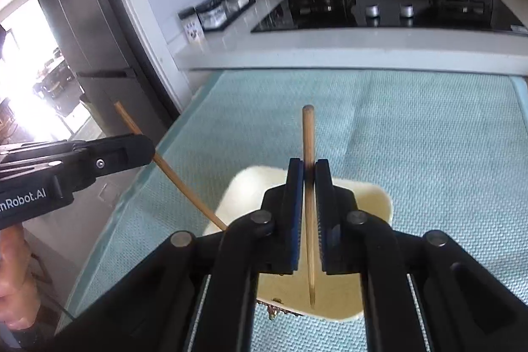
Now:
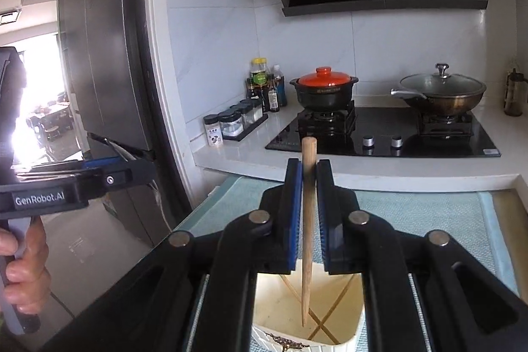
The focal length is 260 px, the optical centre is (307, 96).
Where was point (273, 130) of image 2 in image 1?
[262, 14]
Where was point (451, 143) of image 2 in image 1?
[470, 17]
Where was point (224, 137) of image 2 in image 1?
[205, 30]
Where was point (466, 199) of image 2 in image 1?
[497, 82]
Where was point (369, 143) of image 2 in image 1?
[374, 12]
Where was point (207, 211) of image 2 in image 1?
[190, 117]
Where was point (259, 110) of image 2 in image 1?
out of view
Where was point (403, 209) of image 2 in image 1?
[423, 91]
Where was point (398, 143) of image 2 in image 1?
[409, 12]
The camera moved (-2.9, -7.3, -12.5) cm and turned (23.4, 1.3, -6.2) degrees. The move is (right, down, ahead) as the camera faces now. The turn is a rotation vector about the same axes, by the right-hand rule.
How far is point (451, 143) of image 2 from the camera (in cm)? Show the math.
In image 1: (470, 17)
Lens distortion: too large to triangulate
Depth ~ 72.1 cm
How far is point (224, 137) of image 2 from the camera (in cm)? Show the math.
In image 1: (205, 30)
Lens distortion: too large to triangulate
Depth ~ 93.0 cm
